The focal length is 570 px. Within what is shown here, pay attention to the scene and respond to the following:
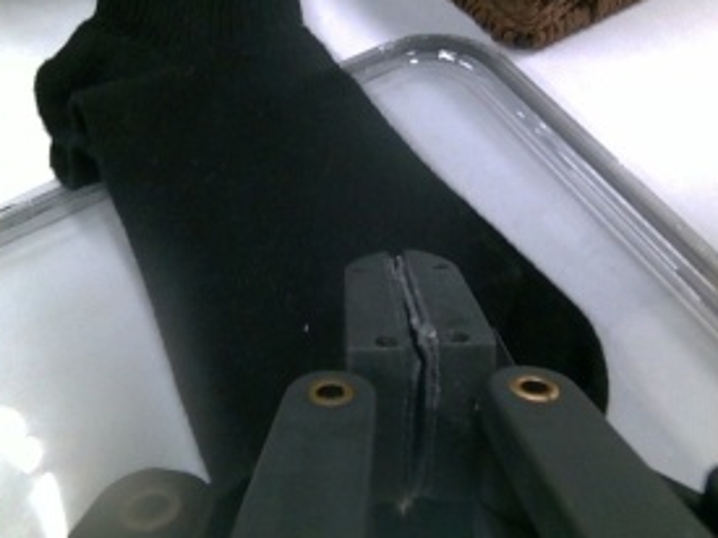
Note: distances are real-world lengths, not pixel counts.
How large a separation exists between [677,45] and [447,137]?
0.087 m

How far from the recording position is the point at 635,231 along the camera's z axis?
0.155 metres

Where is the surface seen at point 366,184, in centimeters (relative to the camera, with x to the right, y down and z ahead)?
(0.2, -2.3, 15.4)

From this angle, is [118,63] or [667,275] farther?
[118,63]

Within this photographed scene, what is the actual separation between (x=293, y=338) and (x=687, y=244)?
0.354 ft

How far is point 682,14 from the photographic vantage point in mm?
197

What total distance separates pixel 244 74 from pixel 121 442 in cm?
11.5

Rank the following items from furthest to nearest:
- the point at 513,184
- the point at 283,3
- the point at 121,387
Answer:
the point at 283,3 > the point at 513,184 > the point at 121,387

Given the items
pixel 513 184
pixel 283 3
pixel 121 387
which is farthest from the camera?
pixel 283 3

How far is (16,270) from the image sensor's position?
0.163 m

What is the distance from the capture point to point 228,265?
136 mm

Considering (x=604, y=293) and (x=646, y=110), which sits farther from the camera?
(x=646, y=110)

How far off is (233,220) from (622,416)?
0.105 meters

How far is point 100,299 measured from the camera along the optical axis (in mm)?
156

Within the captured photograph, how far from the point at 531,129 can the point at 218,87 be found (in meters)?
0.098

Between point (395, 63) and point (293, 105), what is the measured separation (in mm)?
42

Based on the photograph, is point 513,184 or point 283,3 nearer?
point 513,184

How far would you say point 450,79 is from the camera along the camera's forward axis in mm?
188

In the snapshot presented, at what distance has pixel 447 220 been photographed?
0.144 m

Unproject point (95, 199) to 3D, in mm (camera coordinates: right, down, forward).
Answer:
(-81, -21, 173)

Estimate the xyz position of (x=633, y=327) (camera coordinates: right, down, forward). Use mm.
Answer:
(68, 15, 142)

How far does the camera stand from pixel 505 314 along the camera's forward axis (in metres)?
0.123

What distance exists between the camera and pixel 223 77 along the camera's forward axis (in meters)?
0.177
